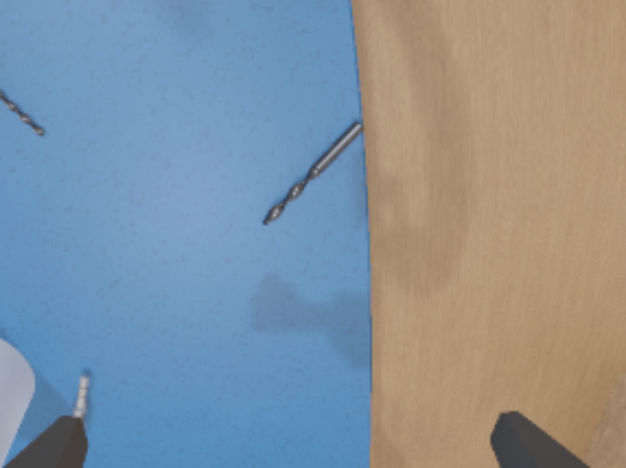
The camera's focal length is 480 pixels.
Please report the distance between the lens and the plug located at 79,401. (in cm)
28 cm
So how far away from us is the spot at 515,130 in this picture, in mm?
956 mm
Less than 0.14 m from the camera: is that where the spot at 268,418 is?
No
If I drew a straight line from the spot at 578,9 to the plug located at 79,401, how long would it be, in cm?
113 cm
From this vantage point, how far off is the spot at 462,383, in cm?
123 cm
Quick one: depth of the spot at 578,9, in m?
0.86 m
